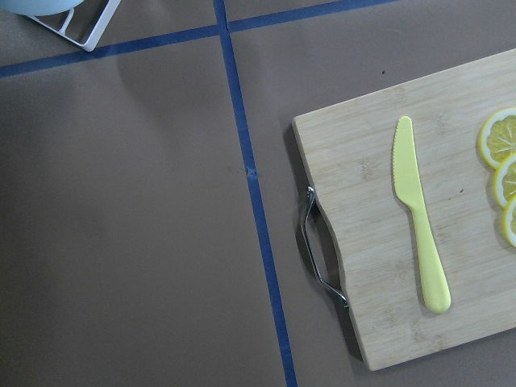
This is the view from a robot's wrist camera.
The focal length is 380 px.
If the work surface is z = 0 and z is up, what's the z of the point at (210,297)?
~0.000 m
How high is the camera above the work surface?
~0.346 m
